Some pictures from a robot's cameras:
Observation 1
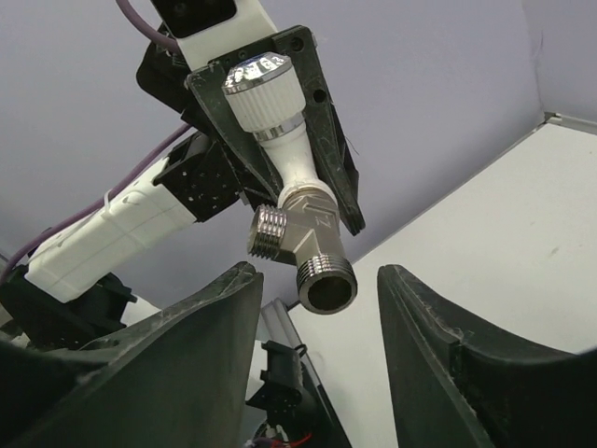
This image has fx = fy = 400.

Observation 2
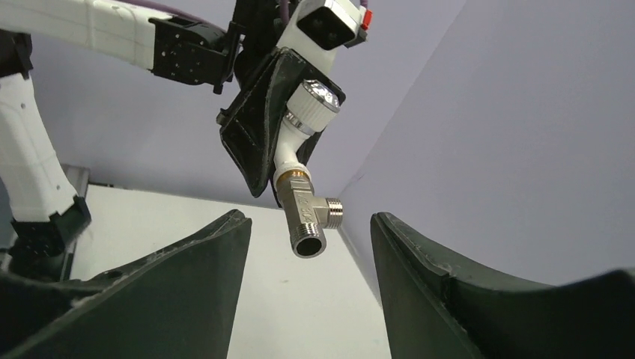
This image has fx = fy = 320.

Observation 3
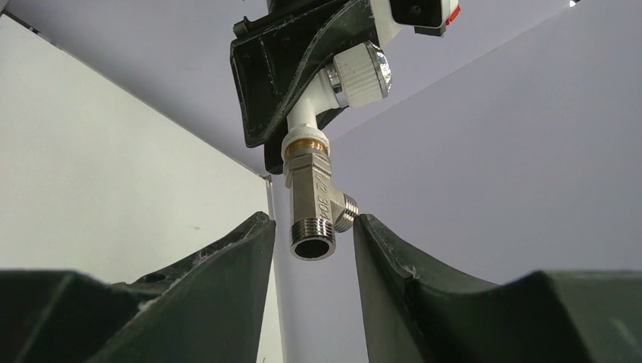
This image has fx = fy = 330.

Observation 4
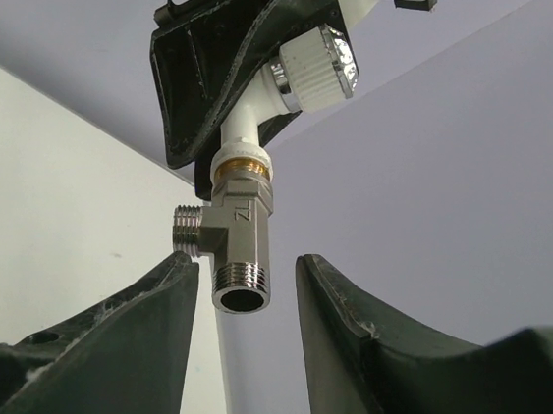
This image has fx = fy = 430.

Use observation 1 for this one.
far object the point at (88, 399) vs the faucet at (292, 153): The faucet at (292, 153).
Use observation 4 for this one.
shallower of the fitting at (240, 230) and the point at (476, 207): The fitting at (240, 230).
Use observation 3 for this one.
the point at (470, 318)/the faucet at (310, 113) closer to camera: The point at (470, 318).
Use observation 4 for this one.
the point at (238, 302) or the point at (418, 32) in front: The point at (238, 302).
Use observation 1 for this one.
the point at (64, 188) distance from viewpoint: 0.658 meters.
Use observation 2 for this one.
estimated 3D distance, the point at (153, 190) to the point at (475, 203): 0.800 meters.
